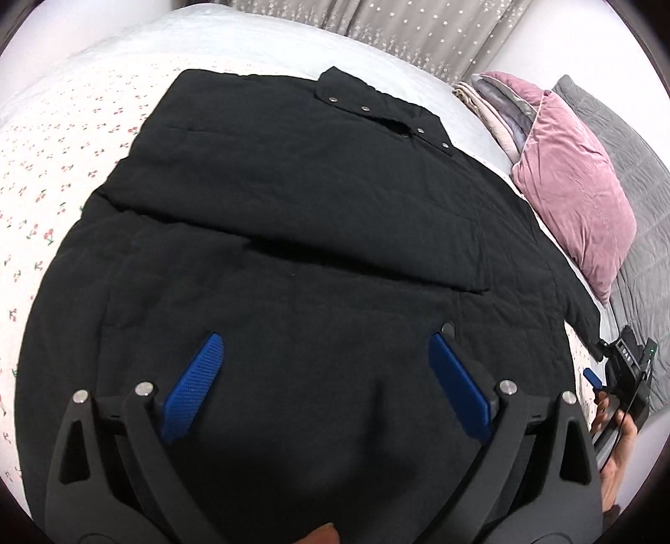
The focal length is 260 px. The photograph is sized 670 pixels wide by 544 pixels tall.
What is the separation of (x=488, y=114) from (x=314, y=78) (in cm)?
75.4

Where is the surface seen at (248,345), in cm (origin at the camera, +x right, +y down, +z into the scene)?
(-3.9, 4.0, 12.7)

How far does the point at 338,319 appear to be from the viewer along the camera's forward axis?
152 millimetres

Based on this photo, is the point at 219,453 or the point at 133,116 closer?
the point at 219,453

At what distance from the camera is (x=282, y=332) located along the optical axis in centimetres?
13.7

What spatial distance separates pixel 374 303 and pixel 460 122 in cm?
68.2

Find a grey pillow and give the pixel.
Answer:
[628,146]

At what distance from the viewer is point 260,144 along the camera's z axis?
17.4 cm

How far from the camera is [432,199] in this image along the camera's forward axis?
23.2 centimetres

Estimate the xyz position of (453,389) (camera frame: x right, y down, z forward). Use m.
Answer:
(0.049, 0.047, 0.082)

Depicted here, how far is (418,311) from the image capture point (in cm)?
17.4

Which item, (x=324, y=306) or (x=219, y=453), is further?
(x=324, y=306)

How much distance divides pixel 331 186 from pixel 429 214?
0.300 feet

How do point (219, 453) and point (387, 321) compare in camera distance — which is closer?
point (219, 453)

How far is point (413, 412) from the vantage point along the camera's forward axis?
135 millimetres

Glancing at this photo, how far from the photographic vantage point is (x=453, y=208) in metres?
0.242

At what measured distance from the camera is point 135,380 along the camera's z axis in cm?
9.4

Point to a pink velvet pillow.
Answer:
(577, 188)

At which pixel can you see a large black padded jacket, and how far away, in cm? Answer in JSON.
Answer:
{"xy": [314, 188], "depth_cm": 17.0}

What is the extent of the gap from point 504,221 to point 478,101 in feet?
2.826
